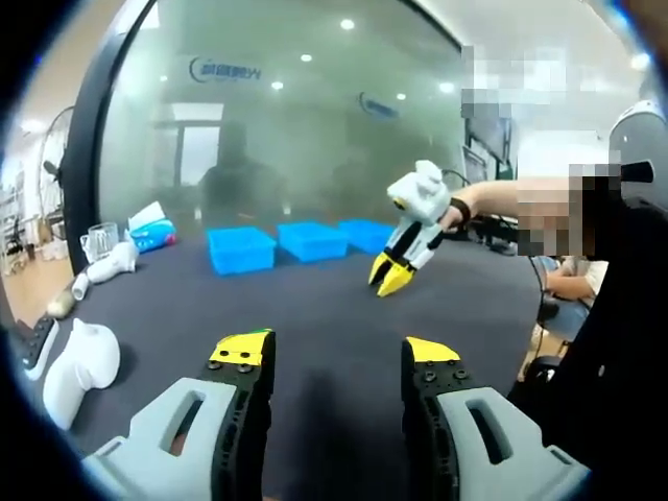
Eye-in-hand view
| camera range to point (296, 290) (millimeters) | 340 |
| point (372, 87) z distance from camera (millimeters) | 764 |
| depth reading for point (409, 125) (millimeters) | 933 |
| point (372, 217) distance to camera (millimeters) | 940 |
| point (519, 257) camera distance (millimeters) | 596 |
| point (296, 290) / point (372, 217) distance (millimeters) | 660 |
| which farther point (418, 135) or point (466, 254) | point (418, 135) |
